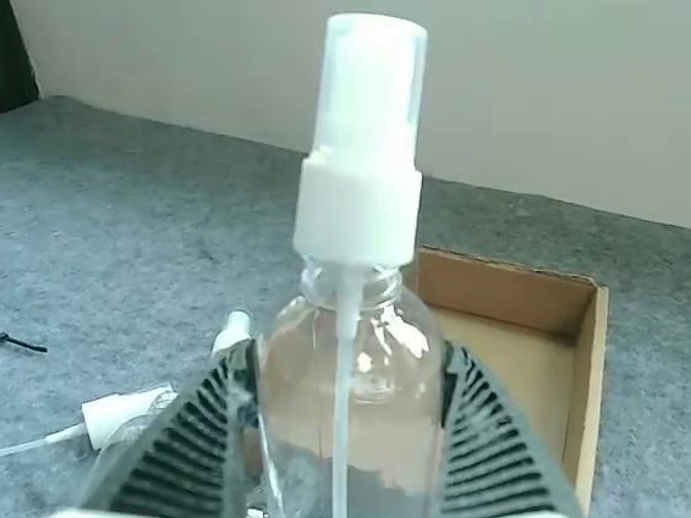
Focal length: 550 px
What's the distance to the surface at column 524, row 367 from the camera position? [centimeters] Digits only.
30.3

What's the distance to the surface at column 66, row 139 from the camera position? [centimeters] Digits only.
59.1

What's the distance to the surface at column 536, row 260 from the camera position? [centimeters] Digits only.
38.8

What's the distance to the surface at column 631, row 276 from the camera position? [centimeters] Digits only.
36.9

